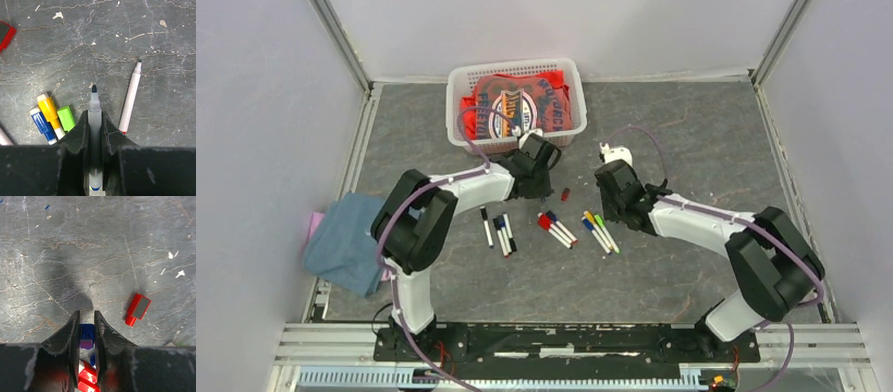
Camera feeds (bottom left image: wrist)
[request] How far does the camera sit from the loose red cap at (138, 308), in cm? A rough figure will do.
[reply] around 16 cm
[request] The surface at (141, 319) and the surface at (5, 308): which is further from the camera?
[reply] the surface at (141, 319)
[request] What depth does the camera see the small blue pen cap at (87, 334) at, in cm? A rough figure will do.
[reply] around 12 cm
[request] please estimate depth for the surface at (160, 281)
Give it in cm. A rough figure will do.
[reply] around 17 cm
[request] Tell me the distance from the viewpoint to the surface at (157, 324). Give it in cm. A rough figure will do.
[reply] around 19 cm
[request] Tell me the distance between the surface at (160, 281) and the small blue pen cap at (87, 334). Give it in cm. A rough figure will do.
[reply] around 10 cm
